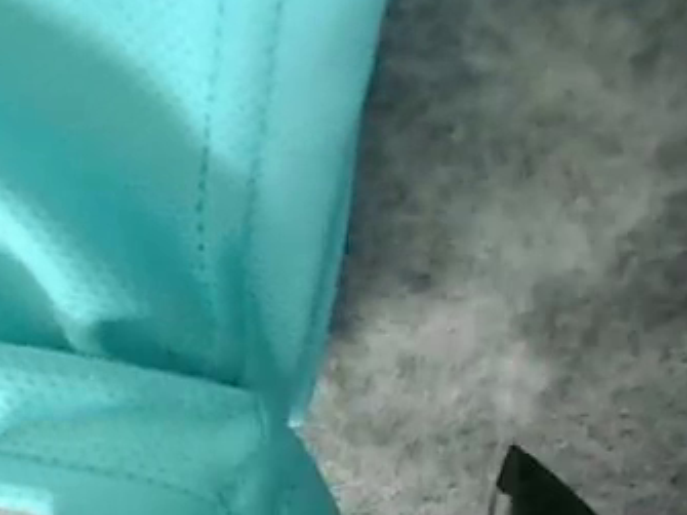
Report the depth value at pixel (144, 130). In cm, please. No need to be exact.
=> That's 11 cm.
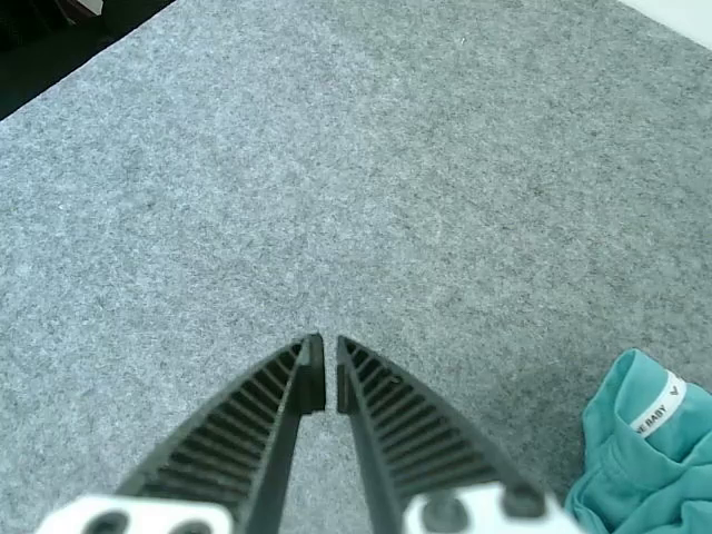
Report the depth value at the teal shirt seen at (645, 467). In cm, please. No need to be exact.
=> That's 24 cm.
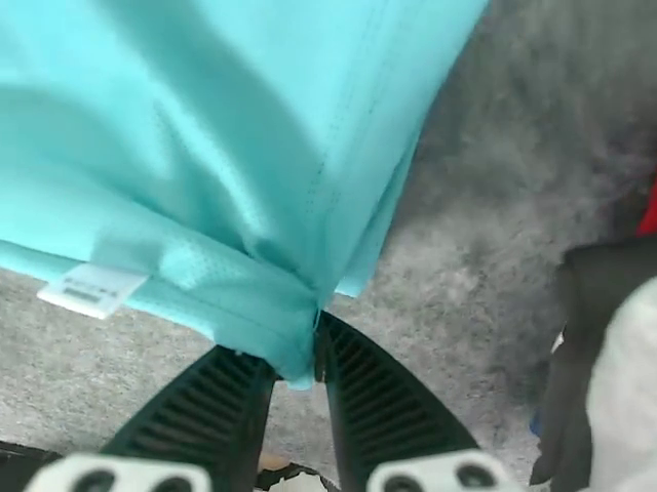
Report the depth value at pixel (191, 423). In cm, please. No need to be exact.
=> That's 9 cm.
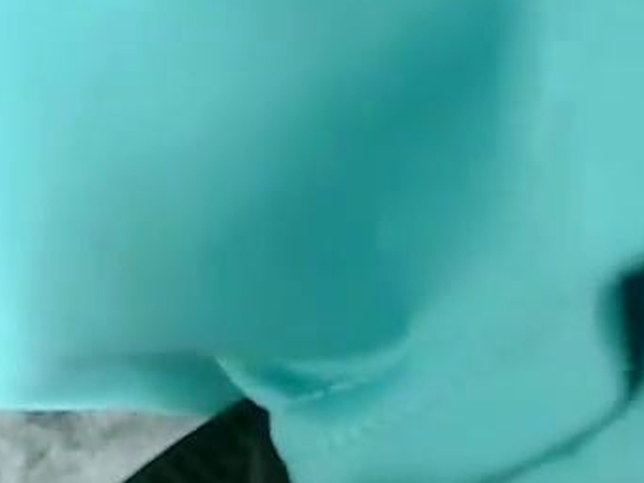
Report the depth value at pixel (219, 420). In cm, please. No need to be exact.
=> That's 12 cm.
